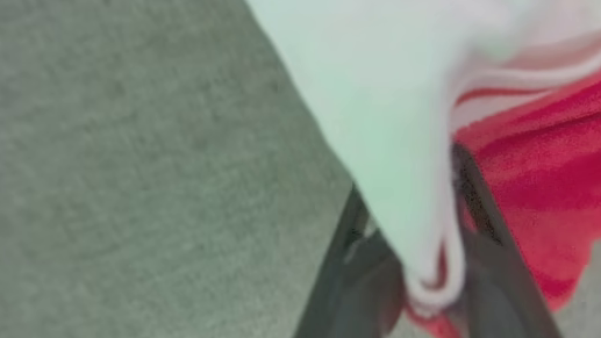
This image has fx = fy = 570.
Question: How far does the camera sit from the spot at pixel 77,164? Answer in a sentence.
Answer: The spot at pixel 77,164 has a depth from the camera of 12.4 cm.

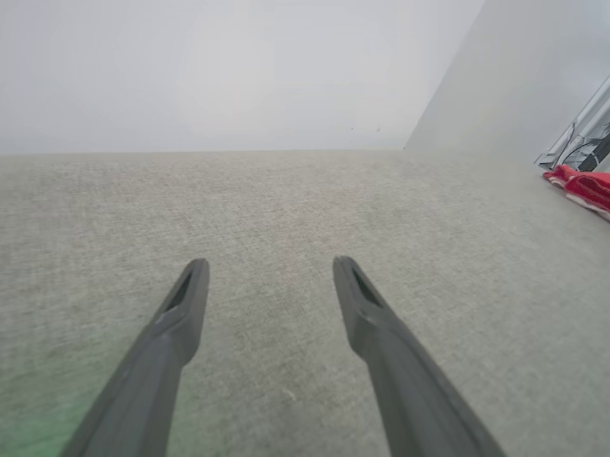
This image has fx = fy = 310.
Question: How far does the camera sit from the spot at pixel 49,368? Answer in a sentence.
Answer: The spot at pixel 49,368 has a depth from the camera of 9.2 cm.

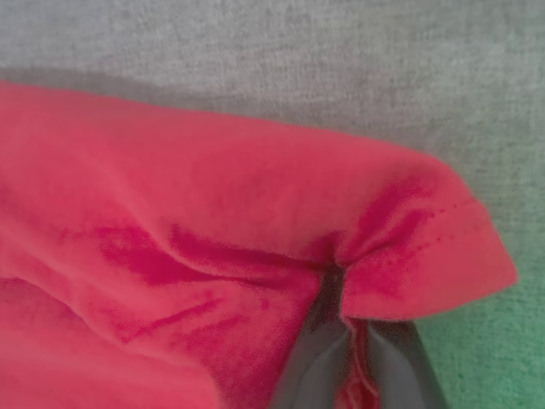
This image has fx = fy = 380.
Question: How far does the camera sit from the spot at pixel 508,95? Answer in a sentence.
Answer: The spot at pixel 508,95 has a depth from the camera of 6.8 cm.

